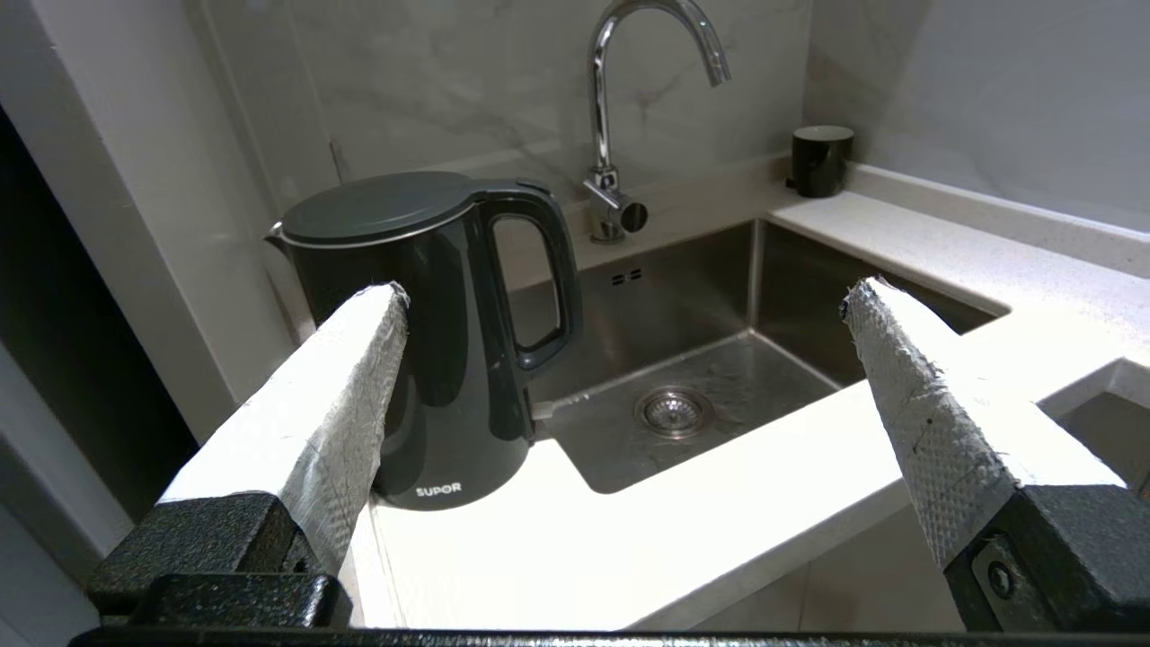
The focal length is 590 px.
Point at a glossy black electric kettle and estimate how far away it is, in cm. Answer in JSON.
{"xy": [431, 341], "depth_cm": 37.3}
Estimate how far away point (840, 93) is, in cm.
90.5
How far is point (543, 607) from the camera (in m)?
0.369
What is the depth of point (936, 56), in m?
0.760
